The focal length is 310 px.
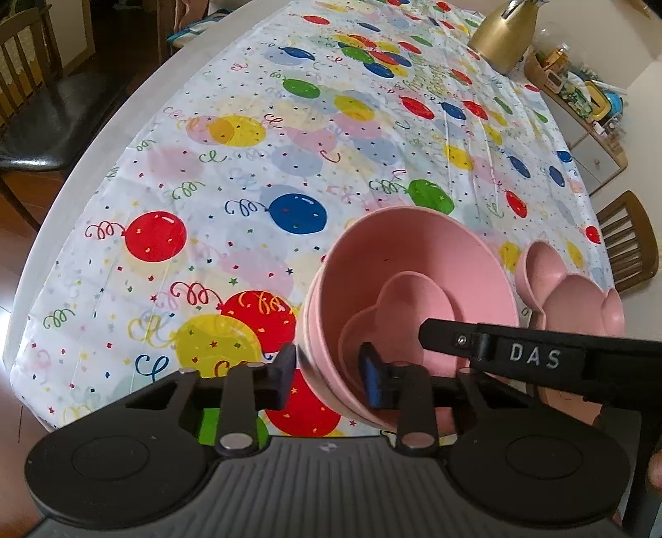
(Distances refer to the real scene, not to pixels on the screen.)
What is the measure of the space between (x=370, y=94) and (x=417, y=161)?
0.118m

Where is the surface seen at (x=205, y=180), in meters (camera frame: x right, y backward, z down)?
(-0.099, -0.228, -0.077)

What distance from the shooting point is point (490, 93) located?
0.489m

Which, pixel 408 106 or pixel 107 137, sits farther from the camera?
pixel 408 106

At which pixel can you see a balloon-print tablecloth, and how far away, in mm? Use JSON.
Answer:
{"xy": [248, 186], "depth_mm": 238}

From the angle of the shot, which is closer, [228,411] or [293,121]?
[228,411]

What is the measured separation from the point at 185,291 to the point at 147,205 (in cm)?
8.0

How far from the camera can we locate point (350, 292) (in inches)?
6.53

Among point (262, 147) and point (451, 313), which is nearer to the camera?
point (451, 313)

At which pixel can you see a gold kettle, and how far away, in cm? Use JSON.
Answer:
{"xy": [501, 37], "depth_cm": 51.0}

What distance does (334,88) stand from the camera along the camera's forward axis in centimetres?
32.7

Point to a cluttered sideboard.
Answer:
(579, 91)

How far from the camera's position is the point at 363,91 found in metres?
0.341

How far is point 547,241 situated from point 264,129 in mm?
379

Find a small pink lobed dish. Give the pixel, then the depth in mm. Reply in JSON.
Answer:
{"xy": [413, 306], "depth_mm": 172}

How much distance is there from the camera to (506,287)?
14.6cm

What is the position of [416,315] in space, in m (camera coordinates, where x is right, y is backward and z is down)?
(0.051, -0.171, 0.022)

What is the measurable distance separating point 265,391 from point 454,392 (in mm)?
60

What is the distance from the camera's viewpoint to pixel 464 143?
0.358 metres

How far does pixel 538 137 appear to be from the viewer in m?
0.484

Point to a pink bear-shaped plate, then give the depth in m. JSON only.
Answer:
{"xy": [579, 298], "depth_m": 0.249}

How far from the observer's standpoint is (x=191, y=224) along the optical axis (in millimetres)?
211
